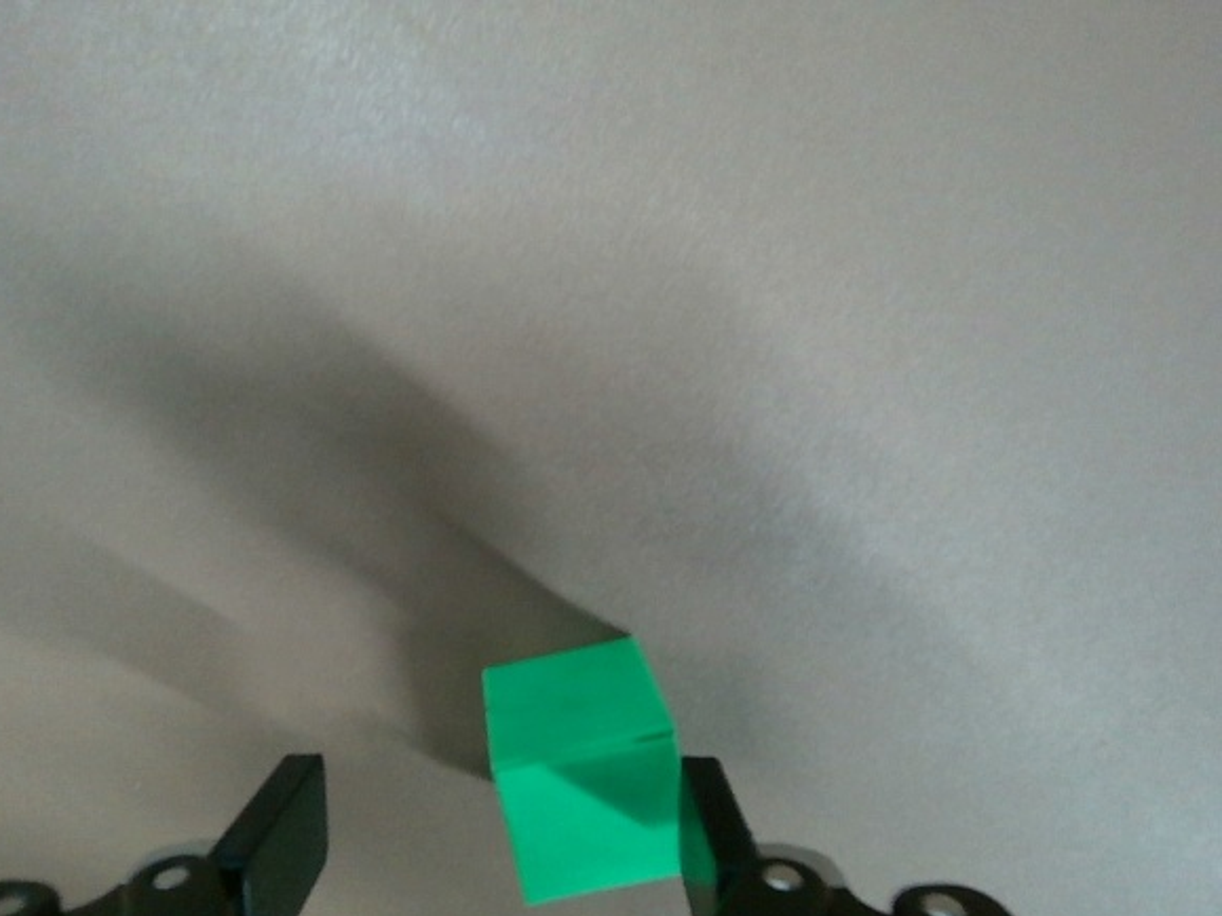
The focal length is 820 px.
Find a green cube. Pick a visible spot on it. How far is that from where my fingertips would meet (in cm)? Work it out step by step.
Where the fingertips would meet: pixel (501, 824), depth ≈ 16.4 cm
Green cube: pixel (585, 771), depth ≈ 13.8 cm
Ahead = object depth − fingertip depth = 13.8 − 16.4 = -2.6 cm
Right of the fingertips ≈ 1.6 cm
Down from the fingertips ≈ -1.9 cm
Distance = √(ahead² + right² + down²) = √((-2.6)² + 1.6² + (-1.9)²) = 3.6 cm
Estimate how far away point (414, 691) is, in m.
0.166
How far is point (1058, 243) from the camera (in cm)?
14.7
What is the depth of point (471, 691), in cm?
16.8
